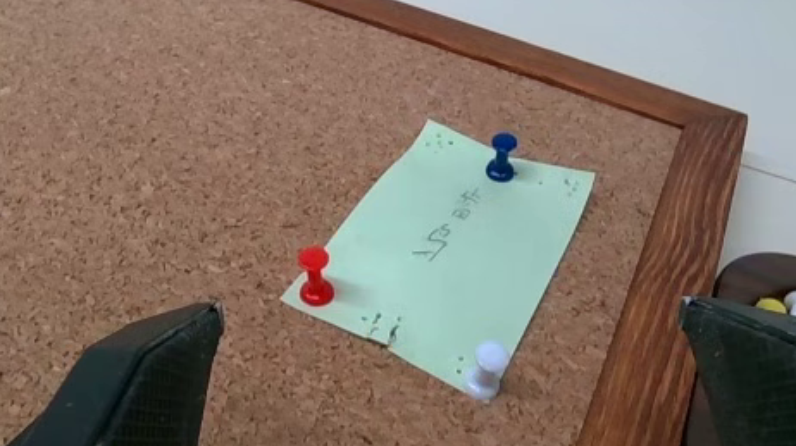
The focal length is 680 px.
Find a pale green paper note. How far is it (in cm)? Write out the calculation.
Position in the image: (445, 253)
Edge pixels: (362, 199), (544, 290)
Apparent size = sqrt((544 - 362)^2 + (290 - 199)^2) = 203 px
Actual size: about 5.3 cm
Depth = focal length * actual size / apparent size = 680 * 5.3 / 203 = 17.8 cm
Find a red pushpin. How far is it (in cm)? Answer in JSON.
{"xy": [317, 291], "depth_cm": 15.8}
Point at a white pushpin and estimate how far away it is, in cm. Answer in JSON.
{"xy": [483, 383], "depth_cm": 14.3}
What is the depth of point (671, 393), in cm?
14.7
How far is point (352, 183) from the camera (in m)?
0.188
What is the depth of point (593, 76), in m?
0.238
